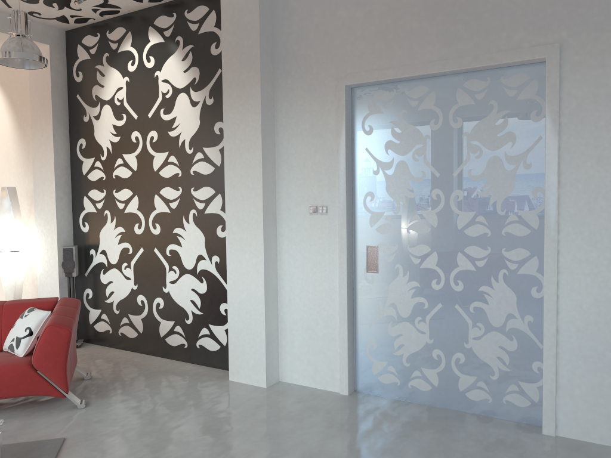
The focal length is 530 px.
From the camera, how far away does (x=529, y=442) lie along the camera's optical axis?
3399mm

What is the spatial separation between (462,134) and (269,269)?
189cm

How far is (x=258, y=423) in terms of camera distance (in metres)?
3.76

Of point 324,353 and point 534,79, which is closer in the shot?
point 534,79

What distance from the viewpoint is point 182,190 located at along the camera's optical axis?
511 centimetres

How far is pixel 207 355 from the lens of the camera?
5.06m

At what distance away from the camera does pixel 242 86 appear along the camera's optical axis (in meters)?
4.42

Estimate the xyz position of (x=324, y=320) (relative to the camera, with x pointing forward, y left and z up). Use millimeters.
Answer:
(4370, -155, -756)

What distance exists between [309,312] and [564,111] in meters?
2.42

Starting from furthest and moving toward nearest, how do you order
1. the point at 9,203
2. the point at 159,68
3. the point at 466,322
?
the point at 9,203
the point at 159,68
the point at 466,322

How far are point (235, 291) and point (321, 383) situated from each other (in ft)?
3.46

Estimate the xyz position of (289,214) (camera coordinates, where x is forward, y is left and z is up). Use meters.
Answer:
(4.49, 0.13, 0.12)

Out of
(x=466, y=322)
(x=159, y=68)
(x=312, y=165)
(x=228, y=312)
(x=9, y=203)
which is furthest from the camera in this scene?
(x=9, y=203)

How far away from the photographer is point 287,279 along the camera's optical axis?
4535 millimetres

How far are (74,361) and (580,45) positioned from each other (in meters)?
4.54

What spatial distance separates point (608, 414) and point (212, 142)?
373 cm

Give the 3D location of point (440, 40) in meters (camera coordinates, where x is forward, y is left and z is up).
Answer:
(3.75, -0.95, 1.34)

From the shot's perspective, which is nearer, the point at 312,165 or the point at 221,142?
the point at 312,165

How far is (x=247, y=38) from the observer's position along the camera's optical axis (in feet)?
14.3

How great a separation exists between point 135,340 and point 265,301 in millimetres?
1926

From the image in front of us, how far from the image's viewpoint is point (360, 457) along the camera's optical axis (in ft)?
10.6

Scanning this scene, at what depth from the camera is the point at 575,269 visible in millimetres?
3387

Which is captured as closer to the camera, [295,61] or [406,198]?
[406,198]
